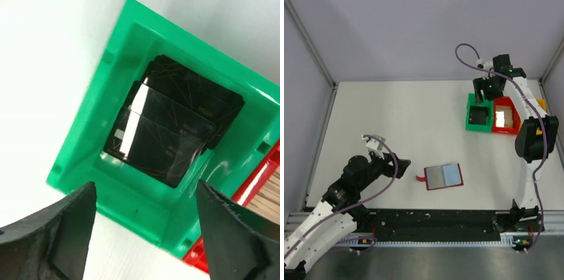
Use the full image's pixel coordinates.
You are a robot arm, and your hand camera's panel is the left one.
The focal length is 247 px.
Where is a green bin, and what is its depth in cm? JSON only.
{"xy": [140, 207], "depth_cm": 24.8}
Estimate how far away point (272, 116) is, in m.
0.15
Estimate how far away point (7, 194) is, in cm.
29.9
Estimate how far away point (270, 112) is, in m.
0.16
